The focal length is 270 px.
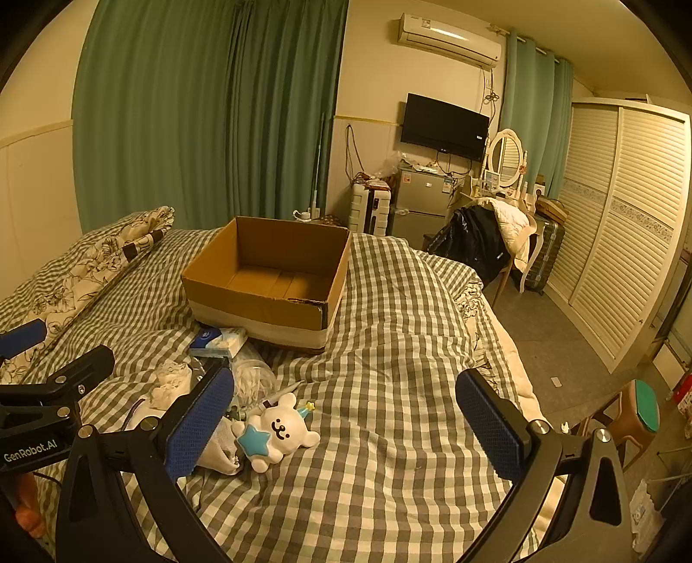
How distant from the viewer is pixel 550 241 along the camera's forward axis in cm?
177.4

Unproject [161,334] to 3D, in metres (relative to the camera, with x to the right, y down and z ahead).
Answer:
(-0.269, 0.064, 0.318)

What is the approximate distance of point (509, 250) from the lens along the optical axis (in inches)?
40.95

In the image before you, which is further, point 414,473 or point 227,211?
point 227,211

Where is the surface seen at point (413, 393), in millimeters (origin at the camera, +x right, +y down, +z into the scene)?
(76, 115, 277)

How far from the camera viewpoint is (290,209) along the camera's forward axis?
88.60 inches

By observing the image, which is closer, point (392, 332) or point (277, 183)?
point (392, 332)

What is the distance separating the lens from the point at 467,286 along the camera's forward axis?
2.100ft

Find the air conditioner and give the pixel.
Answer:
[450, 39]

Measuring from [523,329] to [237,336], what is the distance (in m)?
1.905

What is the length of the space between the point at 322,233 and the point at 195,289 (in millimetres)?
227

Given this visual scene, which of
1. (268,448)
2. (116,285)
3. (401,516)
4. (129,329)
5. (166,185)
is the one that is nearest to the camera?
(401,516)

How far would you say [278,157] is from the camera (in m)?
2.022

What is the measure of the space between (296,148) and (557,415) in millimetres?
2633

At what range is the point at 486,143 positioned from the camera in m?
1.768

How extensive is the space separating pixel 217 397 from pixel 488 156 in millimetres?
2408

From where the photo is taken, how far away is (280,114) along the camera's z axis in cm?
182.4

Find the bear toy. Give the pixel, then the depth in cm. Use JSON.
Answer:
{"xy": [277, 433], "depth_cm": 19.1}

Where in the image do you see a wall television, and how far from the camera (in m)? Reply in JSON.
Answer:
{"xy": [445, 126], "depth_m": 1.734}

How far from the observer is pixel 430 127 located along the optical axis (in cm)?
175.2

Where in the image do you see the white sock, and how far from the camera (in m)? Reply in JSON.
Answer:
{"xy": [218, 451], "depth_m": 0.170}
